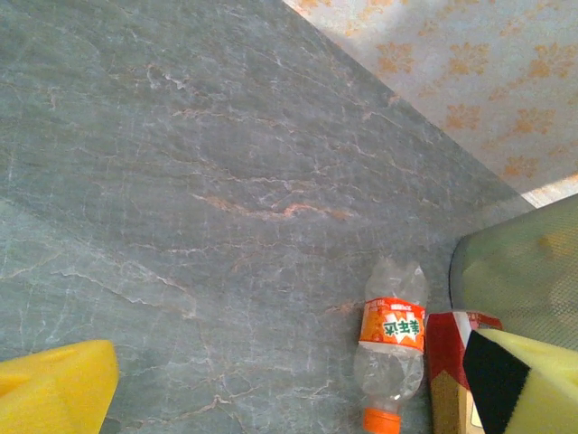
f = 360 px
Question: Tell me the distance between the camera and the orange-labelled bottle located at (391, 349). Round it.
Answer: approximately 31 cm

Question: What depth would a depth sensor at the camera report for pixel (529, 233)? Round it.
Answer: approximately 39 cm

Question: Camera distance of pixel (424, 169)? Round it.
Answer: approximately 50 cm

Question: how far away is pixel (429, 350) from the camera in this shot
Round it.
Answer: approximately 38 cm

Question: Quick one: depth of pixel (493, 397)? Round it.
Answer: approximately 8 cm

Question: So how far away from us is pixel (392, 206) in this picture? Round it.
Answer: approximately 44 cm

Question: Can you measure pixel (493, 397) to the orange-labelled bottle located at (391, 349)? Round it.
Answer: approximately 25 cm

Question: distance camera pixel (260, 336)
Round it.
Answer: approximately 31 cm

